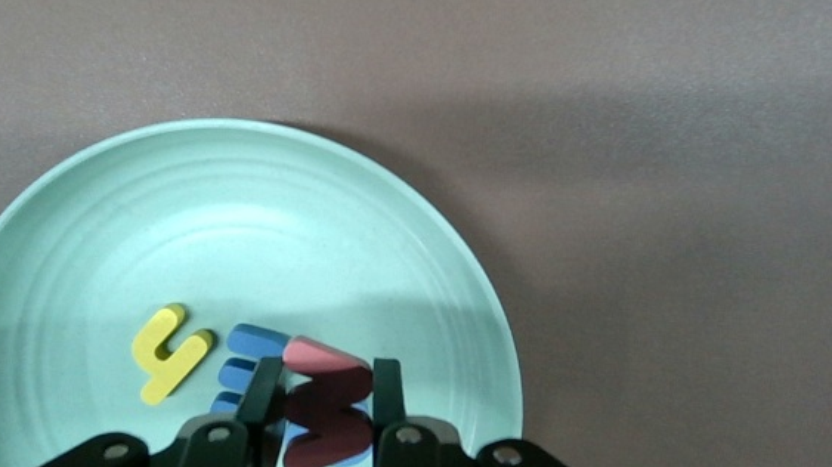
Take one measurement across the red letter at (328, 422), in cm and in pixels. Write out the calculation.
True size ≈ 3.0 cm
Edges: (327, 346), (329, 464)
Size in the image = √((329 - 327)² + (464 - 346)²) = 118 px
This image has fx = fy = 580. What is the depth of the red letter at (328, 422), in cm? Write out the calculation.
Distance = focal length · true size / size in the image = 580 · 3.0 / 118 = 14.7 cm
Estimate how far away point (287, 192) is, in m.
0.20
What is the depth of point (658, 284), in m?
0.21
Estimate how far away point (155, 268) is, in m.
0.21
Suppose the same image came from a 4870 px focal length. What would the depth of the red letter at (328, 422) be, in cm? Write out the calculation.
Distance = focal length · true size / size in the image = 4870 · 3.0 / 118 = 123.8 cm
